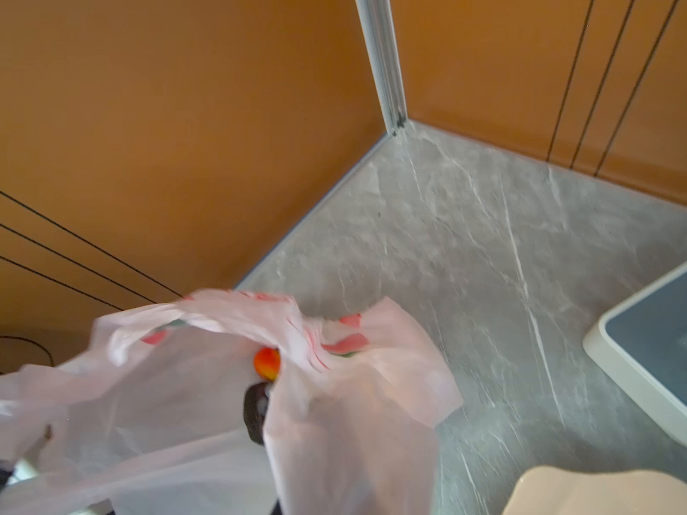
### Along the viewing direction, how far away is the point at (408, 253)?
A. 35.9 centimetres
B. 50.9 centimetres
B.

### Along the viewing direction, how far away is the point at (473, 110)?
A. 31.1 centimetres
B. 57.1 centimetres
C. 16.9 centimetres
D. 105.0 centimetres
B.

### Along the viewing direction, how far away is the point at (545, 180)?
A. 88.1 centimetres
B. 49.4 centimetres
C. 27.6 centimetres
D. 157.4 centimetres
B.

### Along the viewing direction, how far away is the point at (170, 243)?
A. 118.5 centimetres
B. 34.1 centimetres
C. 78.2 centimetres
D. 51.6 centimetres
D.

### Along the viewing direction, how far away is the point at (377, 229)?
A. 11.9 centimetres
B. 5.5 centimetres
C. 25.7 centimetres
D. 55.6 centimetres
D.

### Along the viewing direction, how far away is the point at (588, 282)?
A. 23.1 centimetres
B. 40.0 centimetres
B.

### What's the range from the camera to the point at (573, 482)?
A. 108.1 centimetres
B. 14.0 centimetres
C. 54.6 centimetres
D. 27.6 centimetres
D.

